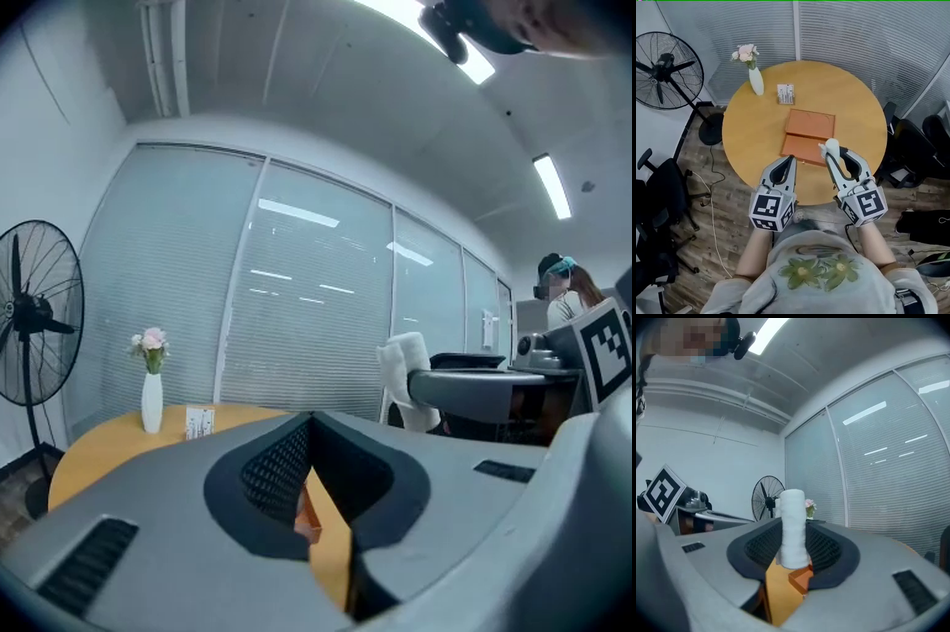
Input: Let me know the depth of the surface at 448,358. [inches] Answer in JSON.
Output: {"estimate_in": 22.4}
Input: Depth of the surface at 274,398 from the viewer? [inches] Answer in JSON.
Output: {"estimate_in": 41.4}
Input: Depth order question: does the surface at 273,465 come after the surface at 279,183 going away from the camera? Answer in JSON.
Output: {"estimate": false}
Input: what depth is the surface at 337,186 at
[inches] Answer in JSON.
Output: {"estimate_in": 54.2}
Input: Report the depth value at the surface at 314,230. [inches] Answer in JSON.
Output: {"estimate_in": 49.3}
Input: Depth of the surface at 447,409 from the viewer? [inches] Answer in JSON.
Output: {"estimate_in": 4.4}
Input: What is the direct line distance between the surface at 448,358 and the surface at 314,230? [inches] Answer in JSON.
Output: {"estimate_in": 44.4}
